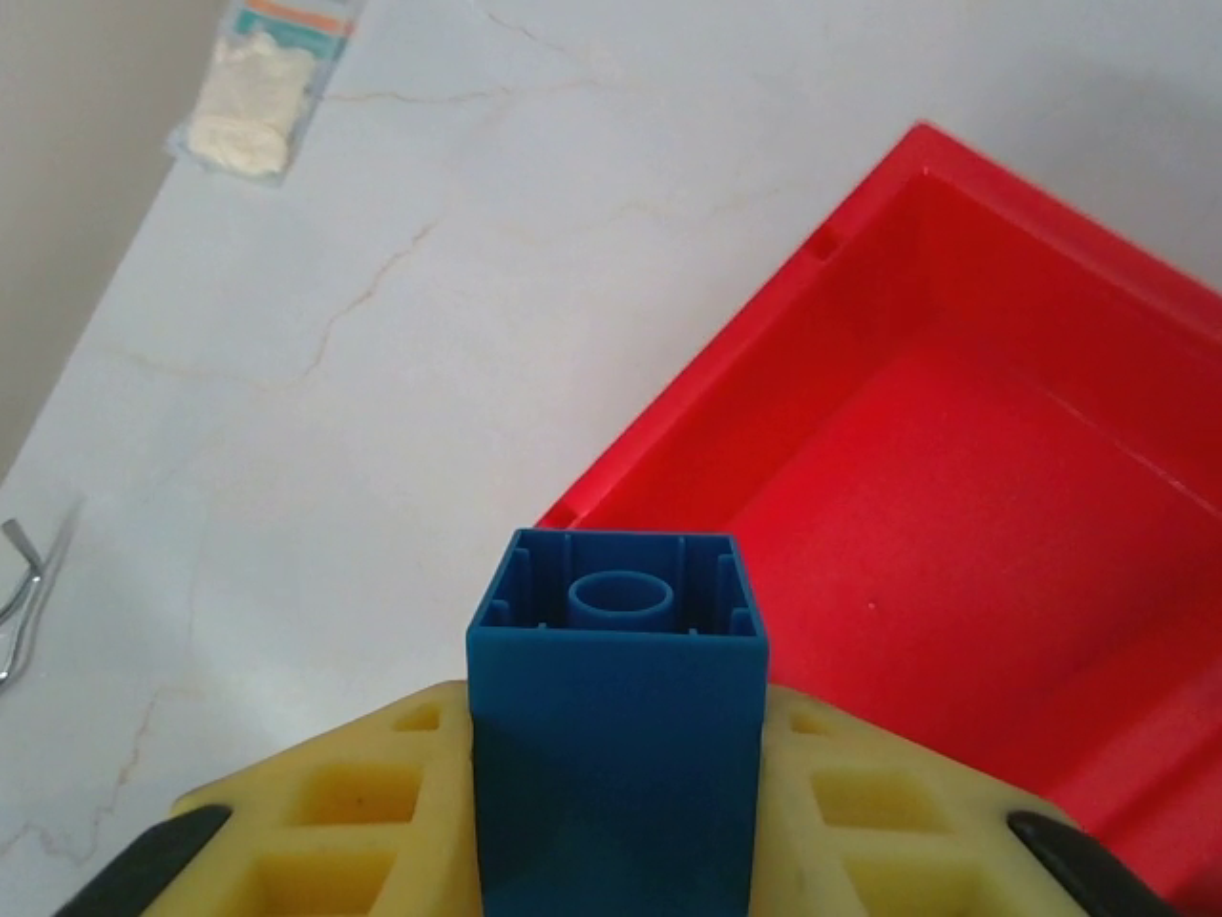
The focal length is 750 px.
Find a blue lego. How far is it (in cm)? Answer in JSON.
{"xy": [617, 648], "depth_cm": 7.5}
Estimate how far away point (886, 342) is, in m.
0.22
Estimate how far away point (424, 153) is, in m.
0.34
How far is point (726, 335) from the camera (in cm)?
17.4
